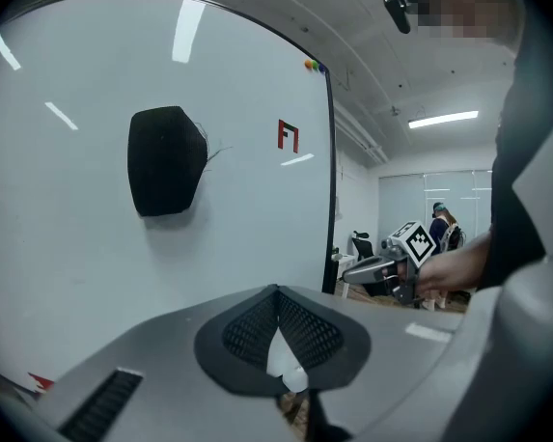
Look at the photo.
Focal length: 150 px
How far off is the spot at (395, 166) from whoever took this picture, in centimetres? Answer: 267.4 cm
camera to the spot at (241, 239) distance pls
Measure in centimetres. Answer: 20.9 cm
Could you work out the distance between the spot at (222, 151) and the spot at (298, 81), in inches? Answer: 10.6 in
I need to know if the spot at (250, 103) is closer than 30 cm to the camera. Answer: Yes
